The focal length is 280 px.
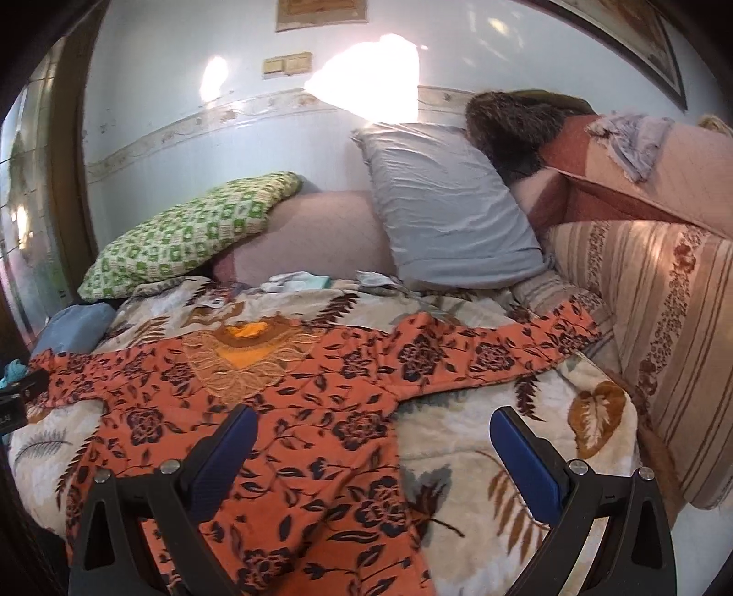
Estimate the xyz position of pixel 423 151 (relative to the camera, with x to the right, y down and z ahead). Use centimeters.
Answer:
(13.6, -45.3, 63.8)

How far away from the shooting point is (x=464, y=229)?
22.55 inches

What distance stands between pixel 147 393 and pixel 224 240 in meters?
0.427

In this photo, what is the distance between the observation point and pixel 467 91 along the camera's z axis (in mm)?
703

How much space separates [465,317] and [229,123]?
1.004 meters

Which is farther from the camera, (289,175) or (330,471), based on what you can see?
(289,175)

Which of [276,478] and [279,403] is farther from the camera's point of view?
[279,403]

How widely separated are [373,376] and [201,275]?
1.960ft

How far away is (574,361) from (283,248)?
0.694 meters

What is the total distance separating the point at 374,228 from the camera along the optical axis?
686 mm

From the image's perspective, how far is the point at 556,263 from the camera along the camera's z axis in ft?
2.023

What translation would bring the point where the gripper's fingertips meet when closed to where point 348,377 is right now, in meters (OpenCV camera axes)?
(-0.034, 0.040, 0.258)

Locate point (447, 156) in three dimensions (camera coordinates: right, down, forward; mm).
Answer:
(206, -451, 647)

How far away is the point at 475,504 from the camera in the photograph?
235 millimetres

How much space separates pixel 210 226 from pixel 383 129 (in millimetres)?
536

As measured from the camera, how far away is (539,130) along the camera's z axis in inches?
22.97

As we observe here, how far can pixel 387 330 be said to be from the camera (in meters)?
0.503

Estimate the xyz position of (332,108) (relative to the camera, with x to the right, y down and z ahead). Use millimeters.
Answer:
(-131, -720, 739)

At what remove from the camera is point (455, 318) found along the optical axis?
1.736 ft

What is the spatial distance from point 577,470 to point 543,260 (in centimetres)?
68.1

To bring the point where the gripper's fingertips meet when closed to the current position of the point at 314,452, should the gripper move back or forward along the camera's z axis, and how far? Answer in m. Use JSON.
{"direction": "forward", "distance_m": 0.144}

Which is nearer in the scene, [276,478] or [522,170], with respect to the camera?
[276,478]

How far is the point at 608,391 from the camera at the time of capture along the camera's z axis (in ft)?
1.021

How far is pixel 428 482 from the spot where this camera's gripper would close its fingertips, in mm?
200

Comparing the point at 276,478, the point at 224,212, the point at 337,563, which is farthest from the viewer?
the point at 224,212

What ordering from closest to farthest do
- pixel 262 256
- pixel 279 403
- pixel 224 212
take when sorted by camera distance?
pixel 279 403, pixel 224 212, pixel 262 256

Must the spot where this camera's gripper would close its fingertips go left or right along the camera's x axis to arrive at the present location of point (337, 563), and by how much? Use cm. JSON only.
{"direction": "left", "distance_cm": 3.1}
